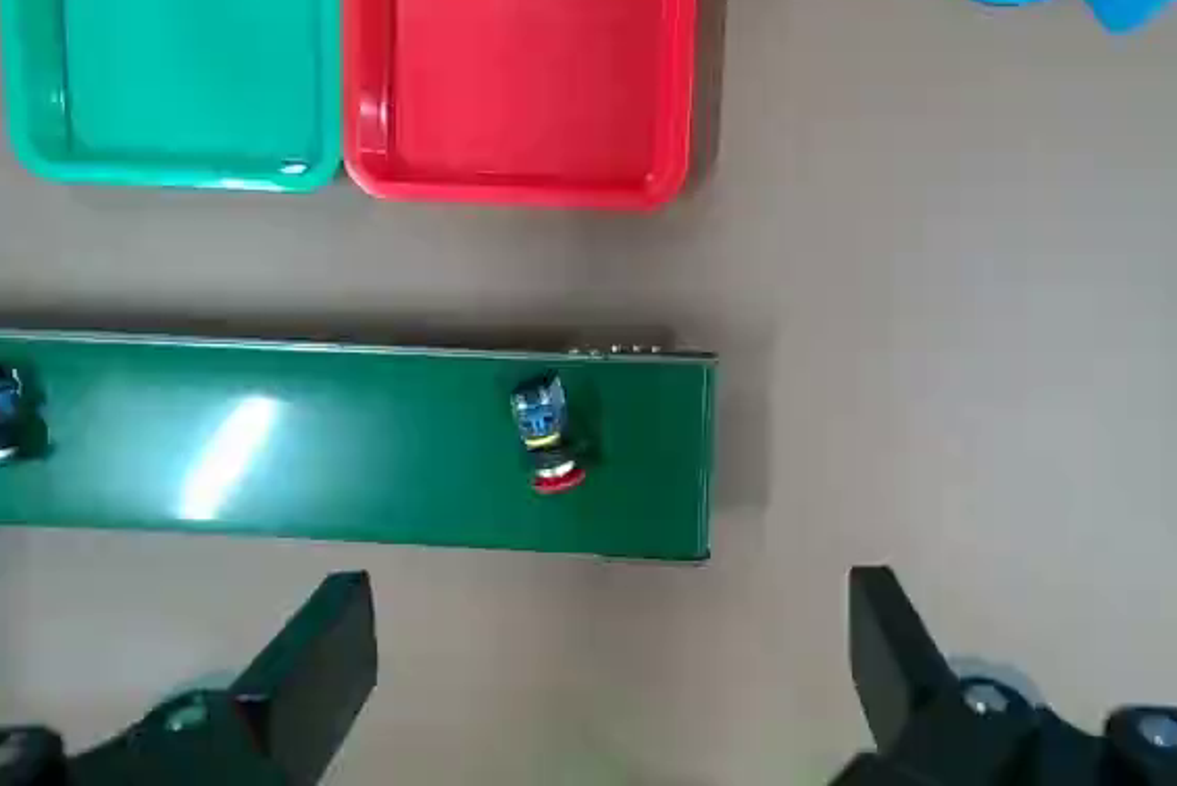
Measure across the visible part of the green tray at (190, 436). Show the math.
True size ~ 50.4 cm
Edges: (49, 436), (711, 459)
Size in pixels = sqrt((711 - 49)**2 + (459 - 436)**2) = 662 px
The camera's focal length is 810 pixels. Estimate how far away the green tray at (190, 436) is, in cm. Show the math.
Distance from the camera = focal length * true size / size in pixels = 810 * 50.4 / 662 = 61.7 cm
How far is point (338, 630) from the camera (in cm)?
12.5
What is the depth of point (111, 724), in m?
0.723
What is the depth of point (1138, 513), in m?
0.661
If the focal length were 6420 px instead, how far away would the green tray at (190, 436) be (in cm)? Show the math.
Distance from the camera = focal length * true size / size in pixels = 6420 * 50.4 / 662 = 488.8 cm
